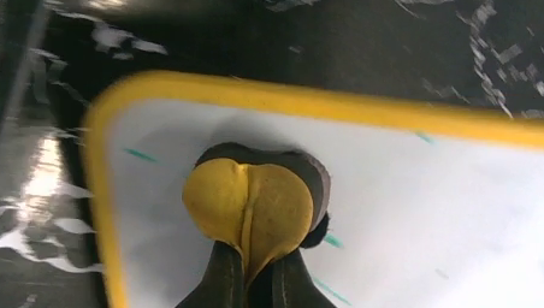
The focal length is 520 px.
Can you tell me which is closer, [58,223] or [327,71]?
[58,223]

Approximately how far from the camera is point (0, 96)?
0.188 meters

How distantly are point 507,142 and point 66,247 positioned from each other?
175 mm

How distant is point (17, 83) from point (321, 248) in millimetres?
125

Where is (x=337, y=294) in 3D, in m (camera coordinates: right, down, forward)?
(0.020, 0.043, 0.159)

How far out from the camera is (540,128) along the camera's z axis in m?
0.127

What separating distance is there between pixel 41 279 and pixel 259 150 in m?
0.136

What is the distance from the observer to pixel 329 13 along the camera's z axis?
0.240 m

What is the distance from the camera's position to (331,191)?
0.142m

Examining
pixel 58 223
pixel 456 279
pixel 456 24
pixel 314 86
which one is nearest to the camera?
pixel 456 279

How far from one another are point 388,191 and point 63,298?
0.522ft

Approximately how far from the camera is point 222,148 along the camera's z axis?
0.136 m

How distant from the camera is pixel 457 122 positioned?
0.129m

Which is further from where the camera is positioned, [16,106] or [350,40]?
[350,40]

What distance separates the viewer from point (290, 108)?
0.133 metres

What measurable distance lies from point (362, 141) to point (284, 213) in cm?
2.9

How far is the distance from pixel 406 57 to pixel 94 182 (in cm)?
17.6

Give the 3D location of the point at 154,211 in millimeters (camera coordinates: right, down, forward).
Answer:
(-36, 18, 160)

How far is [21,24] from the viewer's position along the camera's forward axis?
18.4cm

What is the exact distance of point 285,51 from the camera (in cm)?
23.6

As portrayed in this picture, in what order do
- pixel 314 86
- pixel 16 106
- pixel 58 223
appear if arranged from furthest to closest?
pixel 314 86
pixel 58 223
pixel 16 106

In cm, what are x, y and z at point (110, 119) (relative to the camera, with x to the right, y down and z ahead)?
(-4.5, -0.9, 14.6)

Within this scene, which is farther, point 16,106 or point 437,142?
point 16,106
